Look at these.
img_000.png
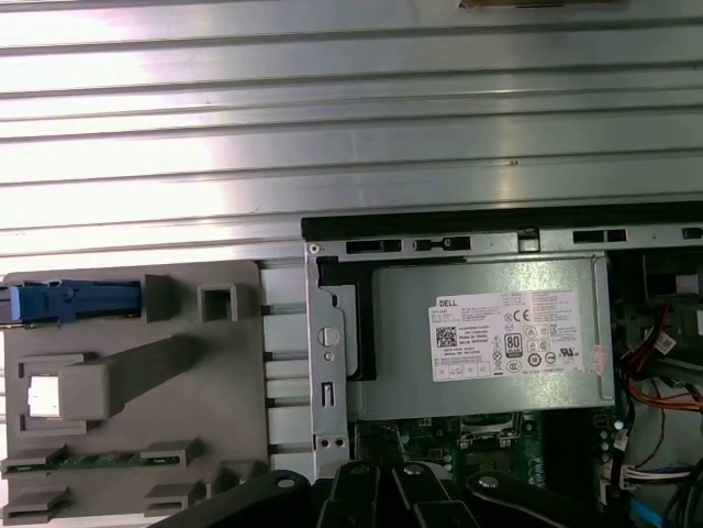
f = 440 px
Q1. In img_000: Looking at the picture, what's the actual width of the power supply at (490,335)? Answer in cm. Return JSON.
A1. {"estimate_cm": 7.6}

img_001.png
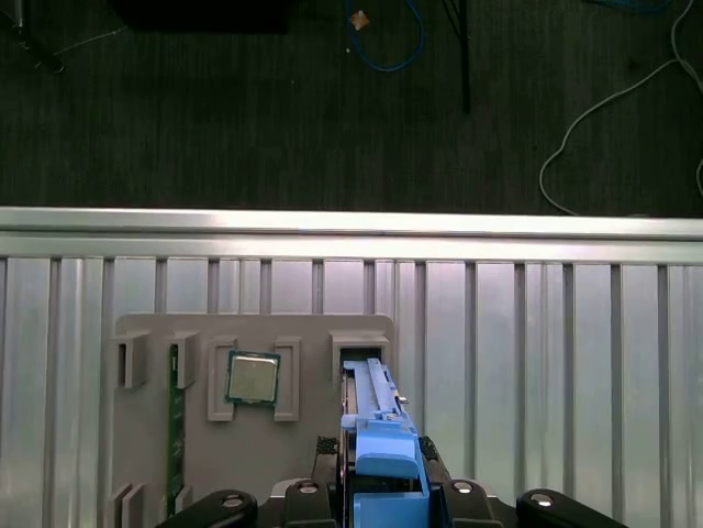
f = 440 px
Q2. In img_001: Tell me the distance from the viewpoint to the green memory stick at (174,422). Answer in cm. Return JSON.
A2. {"estimate_cm": 29.8}

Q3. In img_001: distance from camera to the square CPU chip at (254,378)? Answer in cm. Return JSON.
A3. {"estimate_cm": 30.9}

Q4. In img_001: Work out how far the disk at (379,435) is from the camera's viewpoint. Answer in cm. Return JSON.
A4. {"estimate_cm": 13.5}

